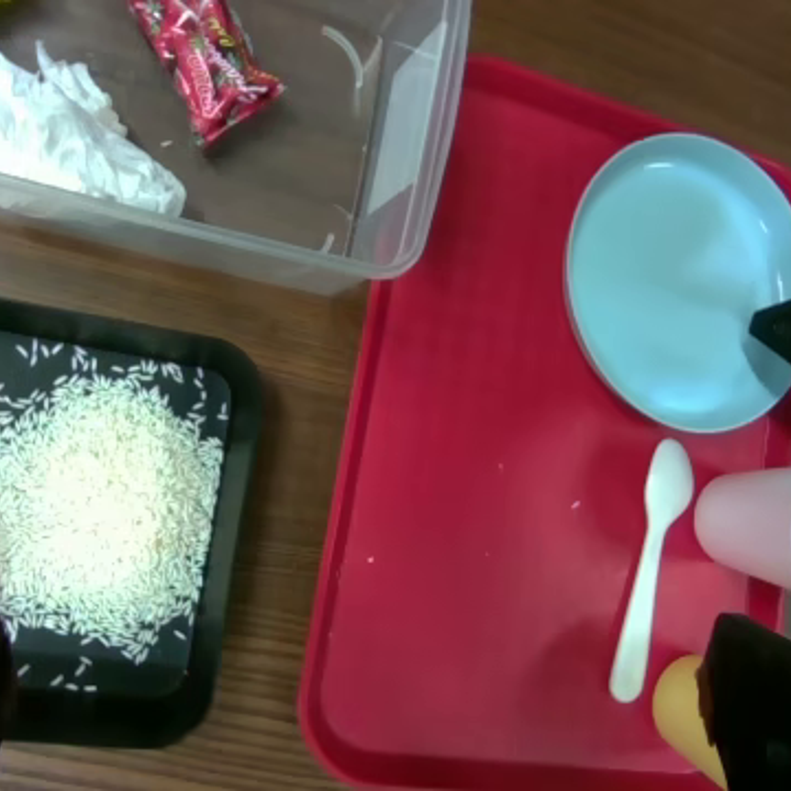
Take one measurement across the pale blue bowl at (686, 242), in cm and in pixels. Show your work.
Real size: about 18.5 cm
Opposite edges: (659, 423), (716, 141)
Apparent size = sqrt((716 - 659)^2 + (423 - 141)^2) = 288 px
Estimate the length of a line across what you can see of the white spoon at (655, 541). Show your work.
Real size: about 15.6 cm
Opposite edges: (615, 698), (680, 445)
Apparent size = sqrt((680 - 615)^2 + (698 - 445)^2) = 261 px
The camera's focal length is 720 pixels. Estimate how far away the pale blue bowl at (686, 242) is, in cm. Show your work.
Distance from the camera = focal length * real size / apparent size = 720 * 18.5 / 288 = 46.2 cm
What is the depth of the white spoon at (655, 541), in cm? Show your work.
Distance from the camera = focal length * real size / apparent size = 720 * 15.6 / 261 = 43.0 cm
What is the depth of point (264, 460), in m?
0.38
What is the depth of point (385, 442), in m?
0.39
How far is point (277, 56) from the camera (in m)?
0.39
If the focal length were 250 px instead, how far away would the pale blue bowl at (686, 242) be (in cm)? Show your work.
Distance from the camera = focal length * real size / apparent size = 250 * 18.5 / 288 = 16.1 cm
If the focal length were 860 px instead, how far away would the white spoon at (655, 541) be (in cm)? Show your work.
Distance from the camera = focal length * real size / apparent size = 860 * 15.6 / 261 = 51.4 cm
